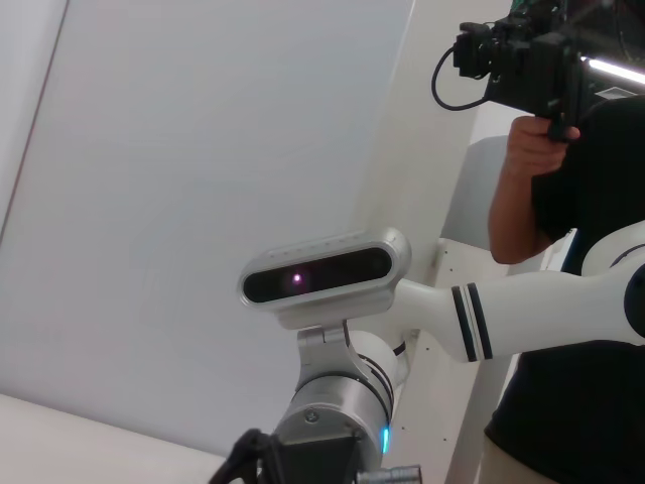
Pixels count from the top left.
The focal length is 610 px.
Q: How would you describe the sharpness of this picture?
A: The picture is slightly soft and grainy, but the main shapes are still clear.
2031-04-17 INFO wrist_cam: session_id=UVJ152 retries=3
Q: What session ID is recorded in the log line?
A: UVJ152
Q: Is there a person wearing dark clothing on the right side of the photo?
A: Yes, there is.
Q: How far back from the lens is point x=280, y=197? A rough figure will do.
A: 695 mm
Q: Taking point x=107, y=108 as the closer one, how much farther is point x=423, y=413? A rough figure will do.
A: 817 mm
Q: Which is nearest the camera out of the person at x=564, y=202 and point x=172, y=157?
A: Point x=172, y=157
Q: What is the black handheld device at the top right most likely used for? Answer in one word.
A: Filming
